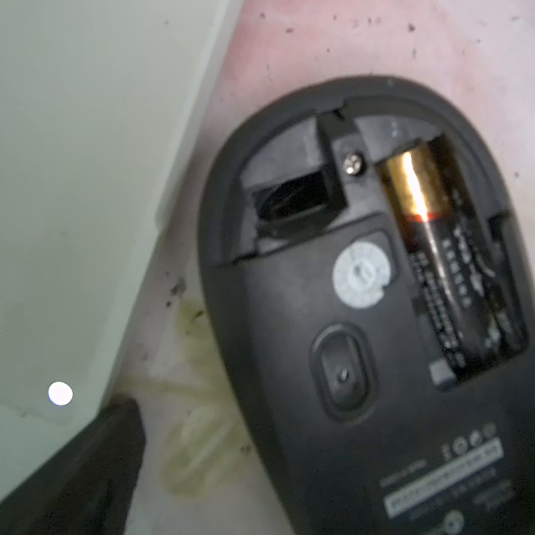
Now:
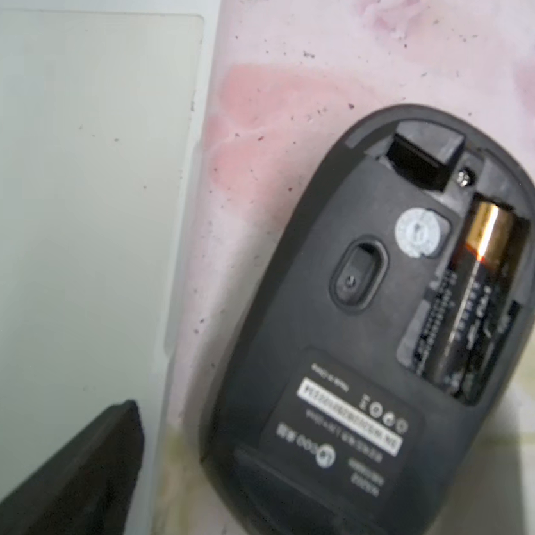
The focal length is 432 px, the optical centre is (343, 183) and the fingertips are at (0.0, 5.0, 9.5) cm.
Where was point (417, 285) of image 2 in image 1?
[401, 313]
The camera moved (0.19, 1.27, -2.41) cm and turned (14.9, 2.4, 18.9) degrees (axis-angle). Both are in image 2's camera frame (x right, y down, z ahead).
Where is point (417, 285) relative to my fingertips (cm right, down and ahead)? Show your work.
Match in image 1: (401, 313)
Lens distortion: small
With the camera's turn undone = (401, 313) rotated by (-14.9, -2.4, -18.9) degrees = (451, 418)
Disparity in y = 418 - 285 = 133 px
Pixels from centre = 418 - 183 = 235 px
Depth = (focal length * move down - pixels from centre * move ahead) / disparity = (432 * 1.27 - 235 * (-2.41)) / 133 = (548.64 - (-566.35)) / 133 = 1114.99 / 133 = 8.4 cm
Right of the camera = (x - centre x) * depth / focal length = (417 - 343) * 8.4 / 432 = 1.4 cm
Down from the camera = (y - centre y) * depth / focal length = (285 - 183) * 8.4 / 432 = 2.0 cm
Offset = (right, down, depth) - fingertips = (1.4, 2.0, 8.4) - (0.0, 5.0, 9.5) = (1.4, -3.0, -1.1) cm
Is that point where the fingertips would close? no
